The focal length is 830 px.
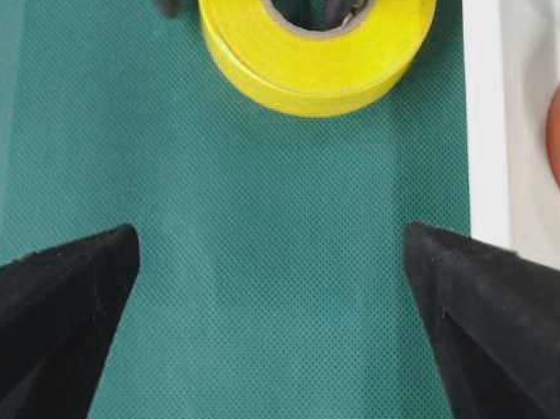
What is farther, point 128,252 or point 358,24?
point 358,24

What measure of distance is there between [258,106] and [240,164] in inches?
0.80

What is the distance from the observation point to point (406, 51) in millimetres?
248

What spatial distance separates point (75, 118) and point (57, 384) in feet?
0.491

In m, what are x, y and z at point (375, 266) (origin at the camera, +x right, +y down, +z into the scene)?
(0.029, 0.017, 0.254)

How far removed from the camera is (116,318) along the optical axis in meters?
0.145

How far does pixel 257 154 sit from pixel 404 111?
5.0cm

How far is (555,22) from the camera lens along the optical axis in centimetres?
26.8

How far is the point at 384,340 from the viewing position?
249 mm

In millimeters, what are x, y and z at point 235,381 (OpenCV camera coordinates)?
(-13, 51, 245)

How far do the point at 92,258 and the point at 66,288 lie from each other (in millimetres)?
11

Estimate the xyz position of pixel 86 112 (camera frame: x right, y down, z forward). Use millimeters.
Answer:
(-61, -31, 263)

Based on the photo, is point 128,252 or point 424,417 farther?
point 424,417

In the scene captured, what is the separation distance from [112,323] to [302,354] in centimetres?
11.4

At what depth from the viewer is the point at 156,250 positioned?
0.831 ft

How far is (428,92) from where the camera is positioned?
0.879 feet

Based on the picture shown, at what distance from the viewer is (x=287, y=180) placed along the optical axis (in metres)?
0.260

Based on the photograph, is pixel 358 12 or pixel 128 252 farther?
pixel 358 12

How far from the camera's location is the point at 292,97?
248mm

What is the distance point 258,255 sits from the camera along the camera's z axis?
25.4cm

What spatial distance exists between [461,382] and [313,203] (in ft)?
0.447
